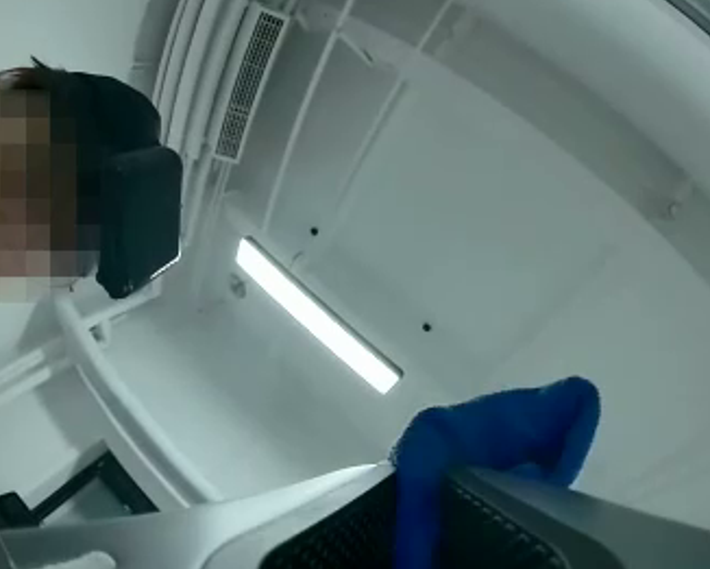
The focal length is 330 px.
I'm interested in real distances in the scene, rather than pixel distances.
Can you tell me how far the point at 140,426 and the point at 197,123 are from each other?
1700mm

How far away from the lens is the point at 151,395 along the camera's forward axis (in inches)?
87.83

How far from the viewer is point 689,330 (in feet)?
3.66

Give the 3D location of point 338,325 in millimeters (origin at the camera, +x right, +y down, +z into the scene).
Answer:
(-77, 188, 1503)

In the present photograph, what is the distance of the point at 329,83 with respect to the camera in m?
1.89

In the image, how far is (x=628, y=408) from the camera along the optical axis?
1.38 metres

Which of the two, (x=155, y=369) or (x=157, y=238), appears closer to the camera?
(x=157, y=238)

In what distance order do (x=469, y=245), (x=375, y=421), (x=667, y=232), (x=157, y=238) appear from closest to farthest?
(x=157, y=238)
(x=667, y=232)
(x=469, y=245)
(x=375, y=421)

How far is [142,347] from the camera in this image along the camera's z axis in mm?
2394

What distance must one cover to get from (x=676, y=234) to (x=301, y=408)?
278.0cm

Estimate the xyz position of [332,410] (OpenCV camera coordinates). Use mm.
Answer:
(-210, 1034, 2612)

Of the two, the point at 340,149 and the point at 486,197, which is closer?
the point at 486,197

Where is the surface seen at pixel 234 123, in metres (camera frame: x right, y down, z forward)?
(-0.661, -0.854, 1.679)

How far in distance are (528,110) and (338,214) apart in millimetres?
1279

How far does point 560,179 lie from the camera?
135.1cm

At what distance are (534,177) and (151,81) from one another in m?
2.16

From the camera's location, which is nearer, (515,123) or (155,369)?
(515,123)

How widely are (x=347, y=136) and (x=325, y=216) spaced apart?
541mm

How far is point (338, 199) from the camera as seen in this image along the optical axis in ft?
6.94

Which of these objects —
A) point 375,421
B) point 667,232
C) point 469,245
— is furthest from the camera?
point 375,421

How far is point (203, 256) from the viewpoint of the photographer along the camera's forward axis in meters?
2.57

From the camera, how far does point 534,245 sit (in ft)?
4.97

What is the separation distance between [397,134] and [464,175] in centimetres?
45.3
